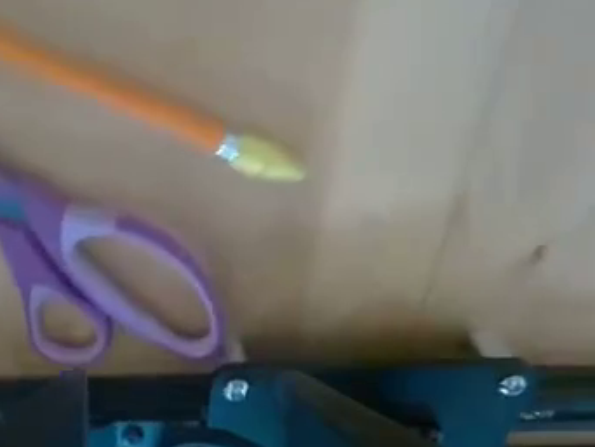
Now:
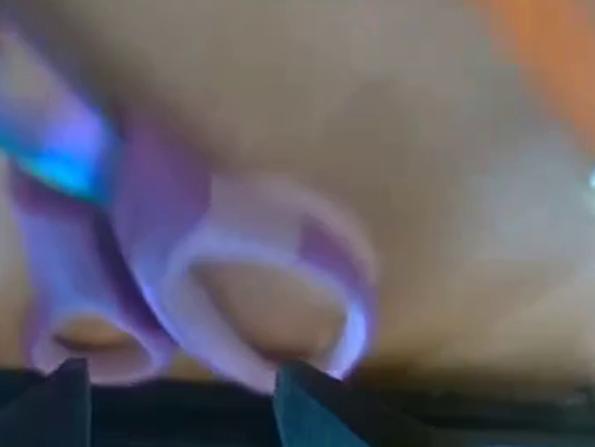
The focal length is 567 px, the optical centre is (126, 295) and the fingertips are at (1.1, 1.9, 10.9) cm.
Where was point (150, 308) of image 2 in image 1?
[78, 287]
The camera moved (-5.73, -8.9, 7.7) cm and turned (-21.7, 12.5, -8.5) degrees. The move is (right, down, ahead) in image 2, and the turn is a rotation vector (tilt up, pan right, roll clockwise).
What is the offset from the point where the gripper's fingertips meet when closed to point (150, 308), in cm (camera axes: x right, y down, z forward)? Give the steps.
In image 1: (78, 287)
Lens distortion: small
With the camera's turn undone = (78, 287) rotated by (21.7, -12.5, 8.5) degrees = (-43, 36)
Shift in y = 36 - 308 = -272 px
Pixels from centre = 36 - 295 = -259 px
Depth = (focal length * move down - pixels from centre * move ahead) / shift = (567 * (-8.9) - (-259) * 7.7) / (-272) = (-5046.3 - (-1994.3)) / (-272) = -3052 / (-272) = 11.2 cm
Right of the camera = (x - centre x) * depth / focal length = (150 - 126) * 11.2 / 567 = 0.5 cm
Down from the camera = (y - centre y) * depth / focal length = (308 - 295) * 11.2 / 567 = 0.3 cm
Offset = (right, down, depth) - fingertips = (0.5, 0.3, 11.2) - (1.1, 1.9, 10.9) = (-0.6, -1.6, 0.3) cm
Would the fingertips close on that exact spot? maybe
